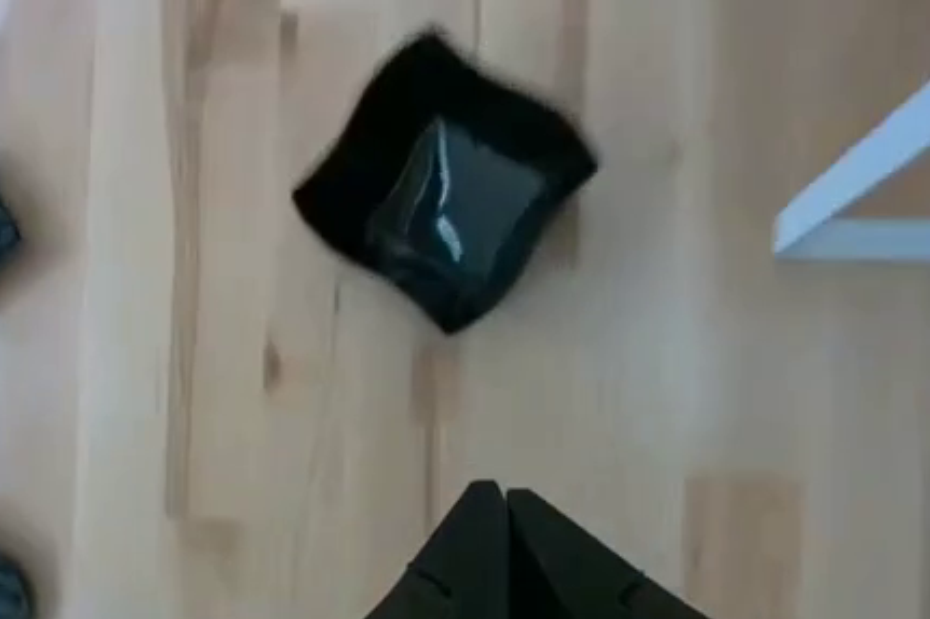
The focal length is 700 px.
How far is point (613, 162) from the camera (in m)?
0.280
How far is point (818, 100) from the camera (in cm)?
26.8
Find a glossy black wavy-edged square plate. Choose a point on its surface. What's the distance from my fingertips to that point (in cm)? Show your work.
Where the fingertips would meet: at (513, 516), depth ≈ 11.0 cm
Glossy black wavy-edged square plate: at (449, 173), depth ≈ 28.7 cm
Forward = object depth − fingertip depth = 28.7 − 11.0 = 17.7 cm
Right of the fingertips ≈ -0.9 cm
Down from the fingertips ≈ -11.0 cm
Total distance = √(forward² + right² + down²) = √(17.7² + (-0.9)² + (-11.0)²) = 20.9 cm
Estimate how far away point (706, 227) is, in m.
0.274
